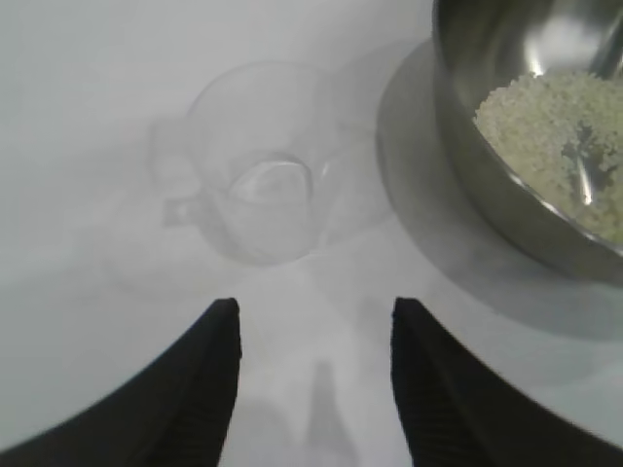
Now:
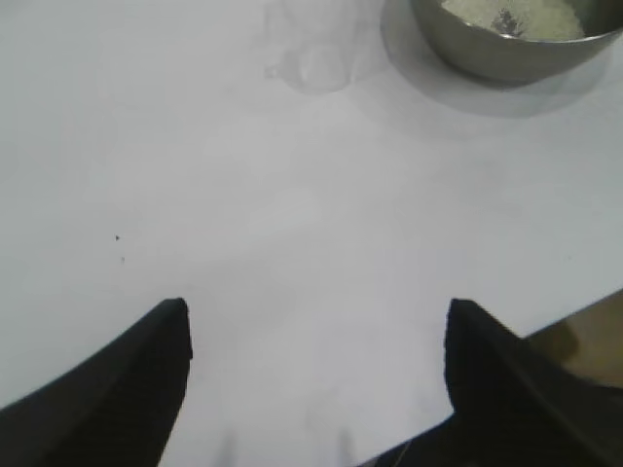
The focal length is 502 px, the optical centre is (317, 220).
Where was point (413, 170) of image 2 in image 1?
hidden
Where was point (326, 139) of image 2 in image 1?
[267, 369]
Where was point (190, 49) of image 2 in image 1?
[33, 152]
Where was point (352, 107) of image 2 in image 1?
[321, 299]
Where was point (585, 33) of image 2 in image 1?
out of view
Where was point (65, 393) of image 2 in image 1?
on the gripper
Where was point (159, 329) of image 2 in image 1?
on the gripper
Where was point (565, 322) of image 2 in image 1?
out of view
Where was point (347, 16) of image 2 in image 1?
[320, 110]
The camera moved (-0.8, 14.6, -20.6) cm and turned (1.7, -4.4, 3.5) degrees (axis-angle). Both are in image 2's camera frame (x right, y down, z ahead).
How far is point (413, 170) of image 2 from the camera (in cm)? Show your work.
In image 1: hidden, so can't triangulate
Depth ≈ 41.8 cm
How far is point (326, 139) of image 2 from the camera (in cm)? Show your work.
In image 1: (267, 369)
Lens distortion: small
Corrected for the turn = (267, 369) rotated by (-1.7, 4.4, -3.5) degrees = (315, 386)
Shift in y = 386 - 139 = 247 px
Pixels from centre = 386 - 220 = 166 px
Depth = (focal length * move down - pixels from centre * move ahead) / shift = (502 * 14.6 - 166 * (-20.6)) / 247 = (7329.2 - (-3419.6)) / 247 = 10748.8 / 247 = 43.5 cm
